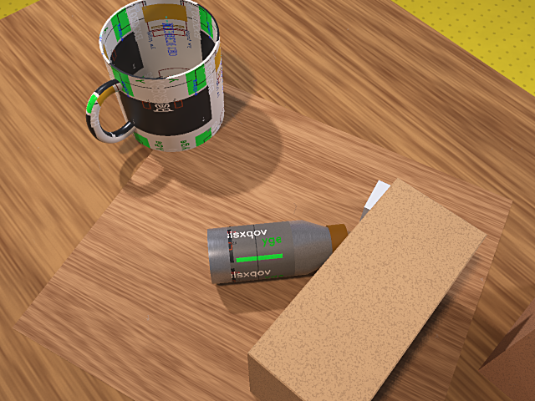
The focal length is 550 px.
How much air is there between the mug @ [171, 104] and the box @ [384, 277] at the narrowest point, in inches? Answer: 6.8 inches
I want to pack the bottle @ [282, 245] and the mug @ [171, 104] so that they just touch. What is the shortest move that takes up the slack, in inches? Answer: 3.8 inches
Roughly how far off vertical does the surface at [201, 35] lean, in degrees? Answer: 1°
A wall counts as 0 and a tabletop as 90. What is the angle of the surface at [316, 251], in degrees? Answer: 46°
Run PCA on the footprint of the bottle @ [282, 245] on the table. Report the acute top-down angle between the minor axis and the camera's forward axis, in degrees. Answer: 7°
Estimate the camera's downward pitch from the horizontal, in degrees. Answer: 59°
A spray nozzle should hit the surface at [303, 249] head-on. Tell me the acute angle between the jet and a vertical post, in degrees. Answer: 30°
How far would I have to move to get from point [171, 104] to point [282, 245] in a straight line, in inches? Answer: 5.7 inches
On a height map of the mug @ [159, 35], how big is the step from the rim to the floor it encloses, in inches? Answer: 3.5 inches
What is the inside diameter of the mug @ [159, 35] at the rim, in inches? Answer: 3.6 inches
